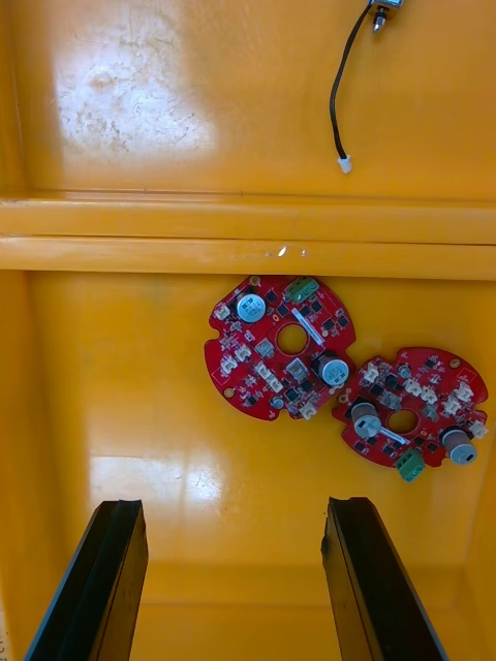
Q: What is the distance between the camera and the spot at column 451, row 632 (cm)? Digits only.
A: 30.8
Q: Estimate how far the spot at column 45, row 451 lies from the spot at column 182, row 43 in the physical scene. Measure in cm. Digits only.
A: 26.2
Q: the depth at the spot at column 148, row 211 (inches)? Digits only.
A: 6.8
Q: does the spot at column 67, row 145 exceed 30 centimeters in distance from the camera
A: No
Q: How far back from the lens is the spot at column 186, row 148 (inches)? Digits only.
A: 8.9
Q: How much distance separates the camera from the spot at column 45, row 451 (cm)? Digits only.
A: 27.2
